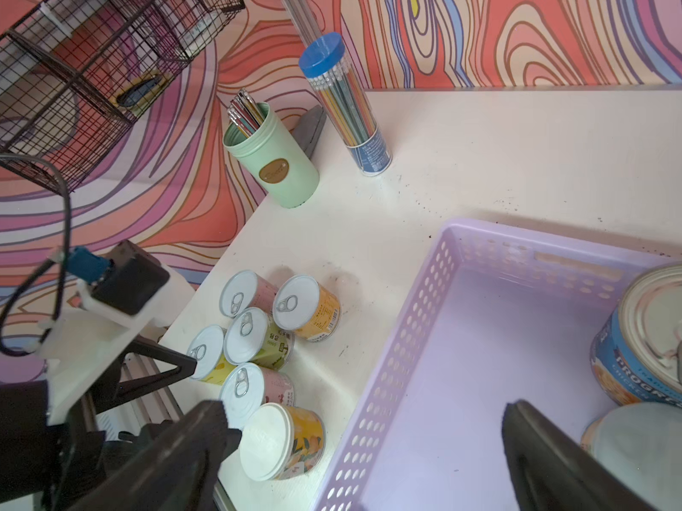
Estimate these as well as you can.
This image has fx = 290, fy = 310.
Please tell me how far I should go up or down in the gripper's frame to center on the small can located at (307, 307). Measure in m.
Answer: Down 0.141 m.
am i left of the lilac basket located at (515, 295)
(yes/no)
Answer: Yes.
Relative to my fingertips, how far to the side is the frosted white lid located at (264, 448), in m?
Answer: Left 0.110 m.
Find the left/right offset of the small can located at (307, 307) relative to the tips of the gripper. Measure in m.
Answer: Left 0.084 m.
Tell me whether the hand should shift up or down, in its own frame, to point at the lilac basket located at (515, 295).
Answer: Down.
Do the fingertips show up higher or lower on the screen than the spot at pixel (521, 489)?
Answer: Higher.
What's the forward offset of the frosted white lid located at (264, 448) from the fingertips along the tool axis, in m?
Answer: 0.120 m.
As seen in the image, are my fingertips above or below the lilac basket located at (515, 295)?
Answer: Below.
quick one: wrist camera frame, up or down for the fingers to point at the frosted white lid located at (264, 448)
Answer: Down.
